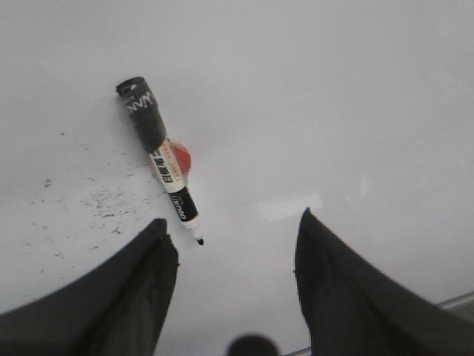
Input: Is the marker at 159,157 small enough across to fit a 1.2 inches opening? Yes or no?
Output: Yes
